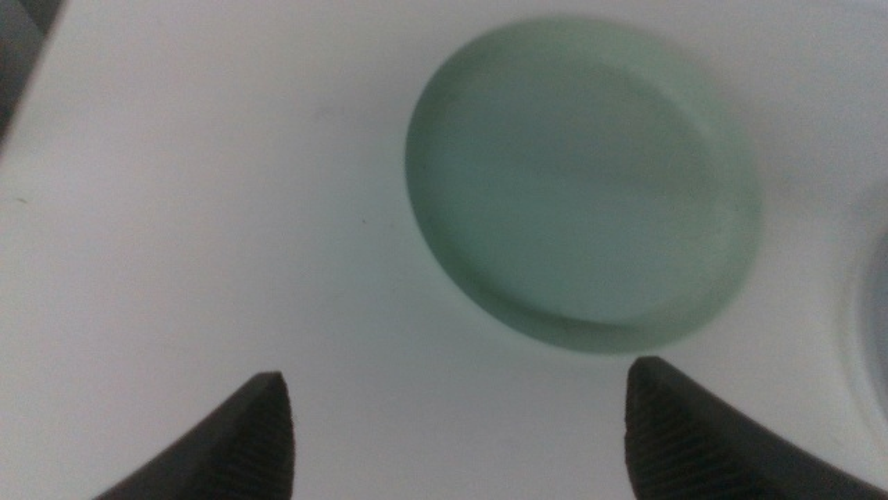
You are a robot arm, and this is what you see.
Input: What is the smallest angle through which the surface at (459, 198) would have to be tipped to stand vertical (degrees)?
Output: 89 deg
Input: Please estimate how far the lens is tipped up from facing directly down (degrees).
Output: 22 deg
